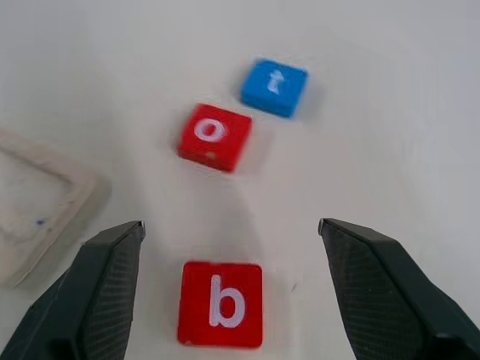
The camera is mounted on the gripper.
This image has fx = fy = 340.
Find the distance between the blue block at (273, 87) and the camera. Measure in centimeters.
roughly 18.2 centimeters
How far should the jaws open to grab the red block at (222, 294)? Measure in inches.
roughly 1.3 inches
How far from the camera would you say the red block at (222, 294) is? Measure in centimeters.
roughly 13.3 centimeters
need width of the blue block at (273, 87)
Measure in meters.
roughly 0.030 meters
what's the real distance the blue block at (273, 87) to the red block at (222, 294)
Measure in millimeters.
roughly 114 millimeters
